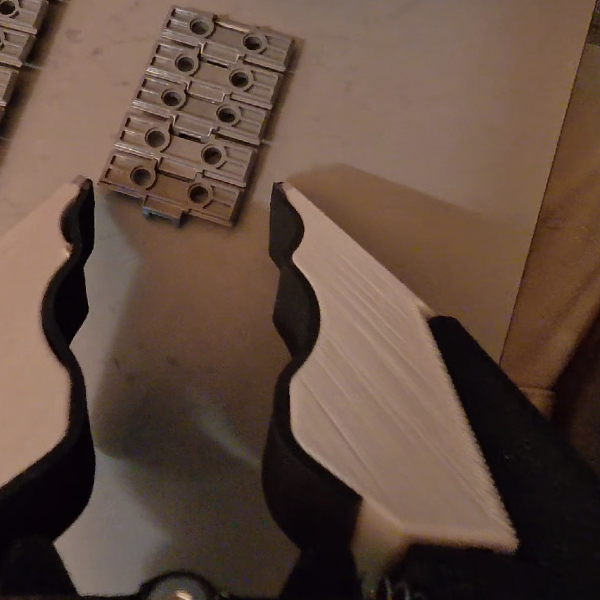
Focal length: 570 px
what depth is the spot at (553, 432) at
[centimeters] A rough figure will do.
8cm.
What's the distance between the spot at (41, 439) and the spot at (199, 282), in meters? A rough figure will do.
0.09m.
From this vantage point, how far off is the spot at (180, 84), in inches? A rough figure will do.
6in.
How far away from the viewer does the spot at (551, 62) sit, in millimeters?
179mm.
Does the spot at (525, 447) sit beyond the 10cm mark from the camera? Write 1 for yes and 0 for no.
0
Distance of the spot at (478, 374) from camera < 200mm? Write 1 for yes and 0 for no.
1
